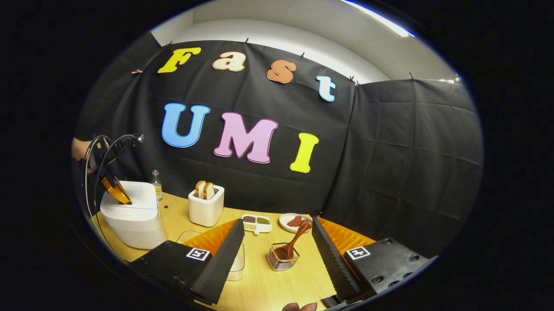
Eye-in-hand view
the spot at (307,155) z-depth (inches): 38.7
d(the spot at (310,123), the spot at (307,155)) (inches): 10.6
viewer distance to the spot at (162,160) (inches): 27.0
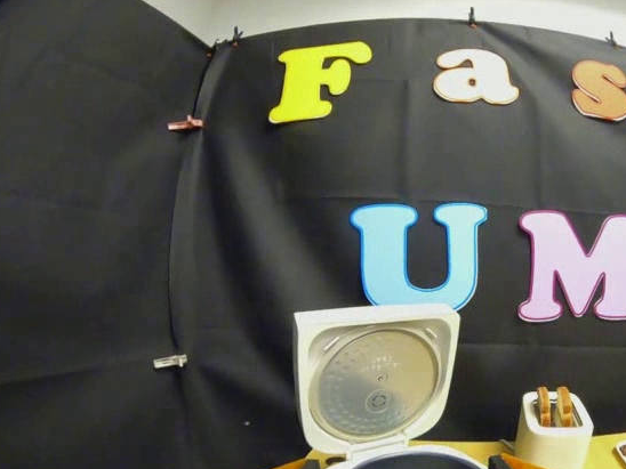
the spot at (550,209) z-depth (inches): 29.8
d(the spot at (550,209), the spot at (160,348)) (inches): 42.0
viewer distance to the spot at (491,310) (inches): 30.4
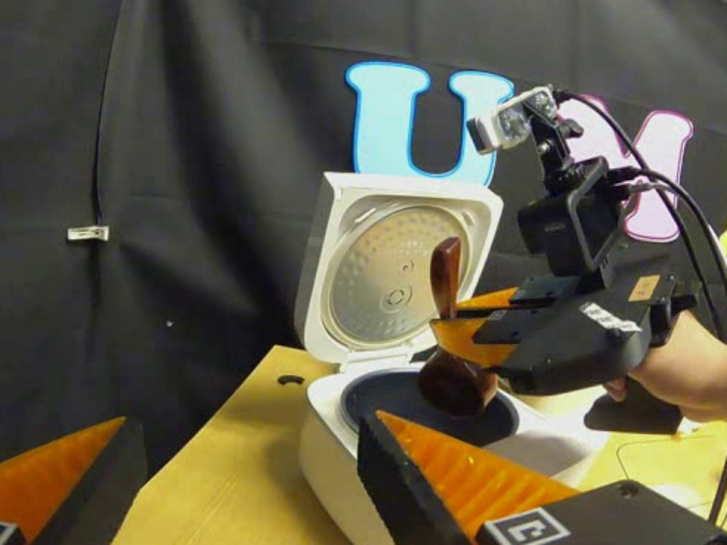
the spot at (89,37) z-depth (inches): 27.4
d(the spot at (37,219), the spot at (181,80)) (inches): 17.3
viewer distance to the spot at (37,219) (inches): 27.0
